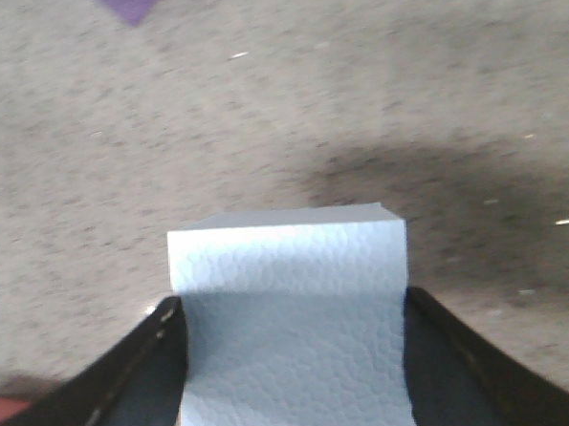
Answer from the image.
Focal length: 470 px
Which has the lower depth value, the spot at pixel x=468, y=383 or the spot at pixel x=231, y=35?
spot at pixel x=468, y=383

Looking from the camera, how much further away is the spot at pixel x=14, y=309 than the spot at pixel x=512, y=420? (Unit: centimeters) No need to be exact. Digits only.
20

I need the actual distance from the spot at pixel x=512, y=420 to the spot at pixel x=284, y=417, not the on-screen one. (Unit: centimeters) No need to be exact. Digits only.
7

Along the optical axis, what's the offset from the spot at pixel x=284, y=417 to the spot at pixel x=487, y=107? (Unit: centimeters) No need to be exact. Digits only.
10

What's the z-distance of the spot at pixel x=252, y=407 from the camera? (Unit: centimeters) No need to be exact. Digits only.
12

